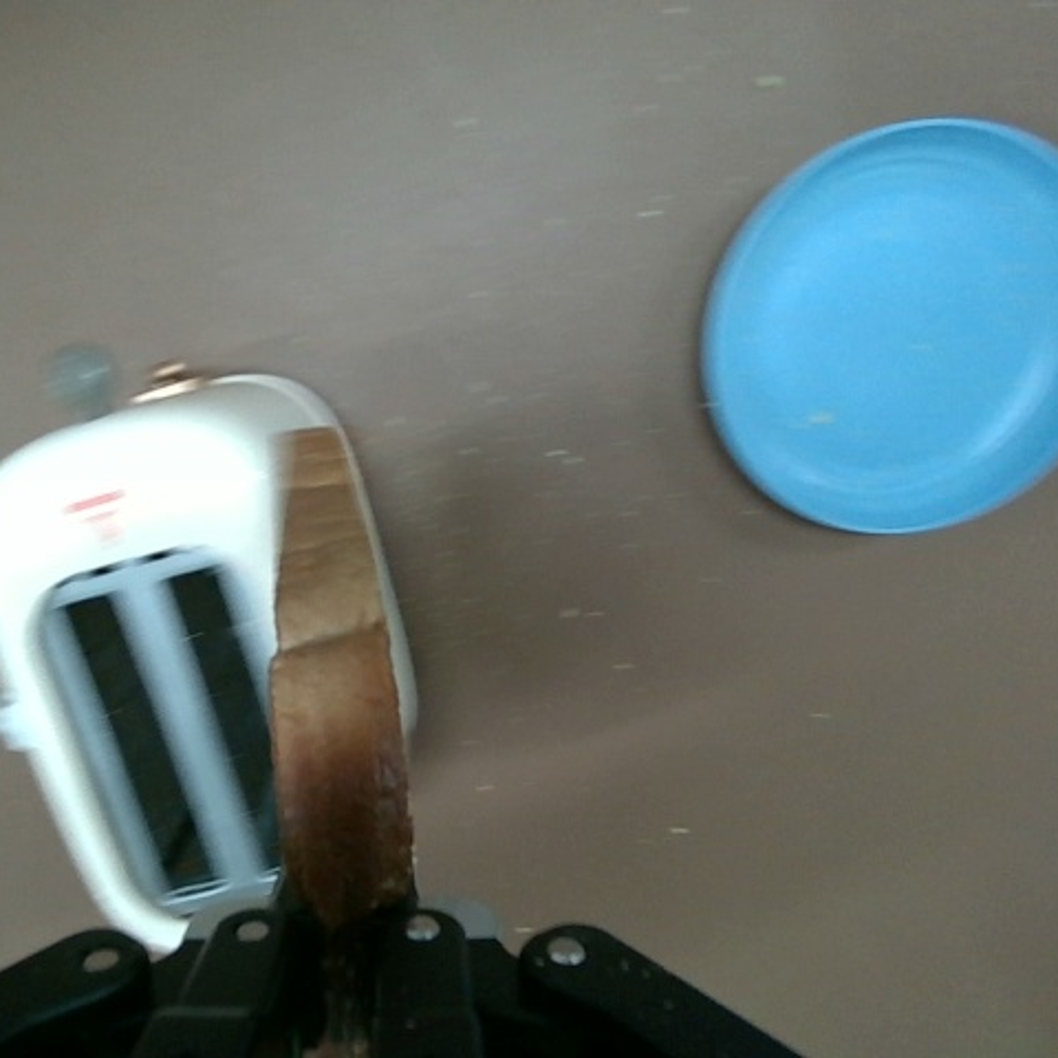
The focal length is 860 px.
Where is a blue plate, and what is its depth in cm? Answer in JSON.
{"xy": [907, 320], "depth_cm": 43.0}
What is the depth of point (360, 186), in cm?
42.8
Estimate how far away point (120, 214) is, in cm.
43.3
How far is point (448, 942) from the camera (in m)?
0.115
